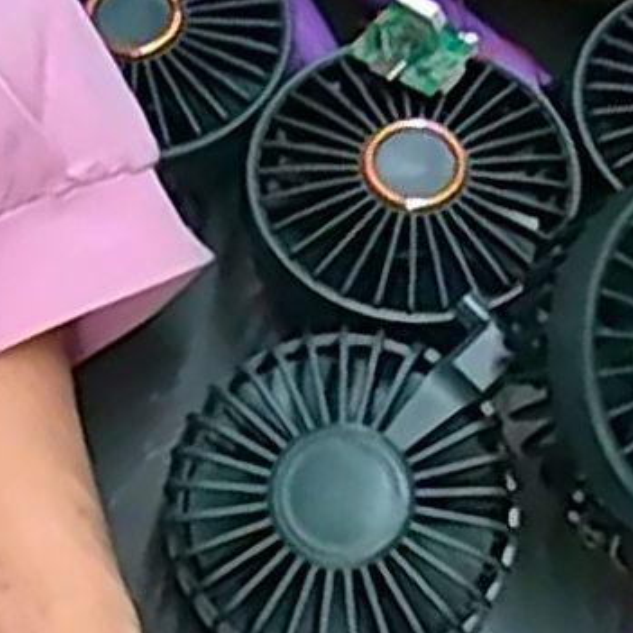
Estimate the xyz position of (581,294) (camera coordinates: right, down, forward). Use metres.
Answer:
(0.057, -0.004, 0.305)

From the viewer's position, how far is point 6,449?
1.031 ft

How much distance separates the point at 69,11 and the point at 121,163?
0.045 meters

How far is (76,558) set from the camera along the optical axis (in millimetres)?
304

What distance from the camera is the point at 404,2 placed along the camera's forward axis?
37.9cm

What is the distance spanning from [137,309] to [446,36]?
0.110 meters

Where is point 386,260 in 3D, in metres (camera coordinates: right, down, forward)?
(0.018, -0.014, 0.364)

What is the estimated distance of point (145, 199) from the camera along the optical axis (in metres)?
0.350

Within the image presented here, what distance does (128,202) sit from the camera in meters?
0.347

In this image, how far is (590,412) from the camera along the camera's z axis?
30.2cm

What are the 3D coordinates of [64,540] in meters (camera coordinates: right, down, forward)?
(-0.057, 0.050, 0.305)

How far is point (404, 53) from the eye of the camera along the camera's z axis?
38.3 cm

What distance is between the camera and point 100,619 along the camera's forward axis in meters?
0.295

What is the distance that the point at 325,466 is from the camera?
0.317 meters
